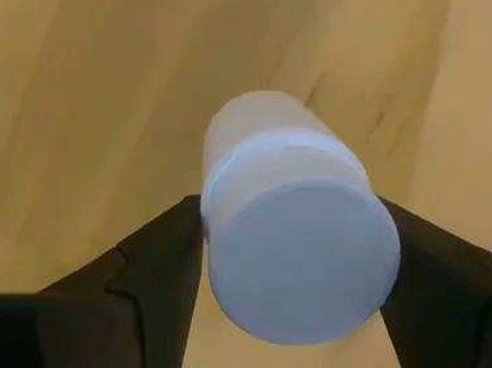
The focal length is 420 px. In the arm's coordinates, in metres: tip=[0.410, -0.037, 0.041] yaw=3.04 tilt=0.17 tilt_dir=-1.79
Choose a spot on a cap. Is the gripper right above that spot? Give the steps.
Cap: at (220, 183)
Where the gripper would land: (283, 209)
Gap right in the picture ≈ -0.015 m
Gap up in the picture ≈ 0.013 m
Picture right, in the arm's axes = (cos(yaw), sin(yaw)) = (cos(3.04), sin(3.04)) = (-0.995, 0.101)
Picture up, in the arm's axes = (-sin(yaw), cos(yaw)) = (-0.101, -0.995)
Move = gap right · picture right + gap up · picture up = -0.015 · (-0.995, 0.101) + 0.013 · (-0.101, -0.995) = (0.014, -0.014) m
New position = tip + move = (0.410, -0.037) + (0.014, -0.014) = (0.424, -0.051) m
Length of the move = √(0.014² + (-0.014)²) = 0.01980 m
Lined up (within 0.02 m)? 0.01980 < 0.02, so yes
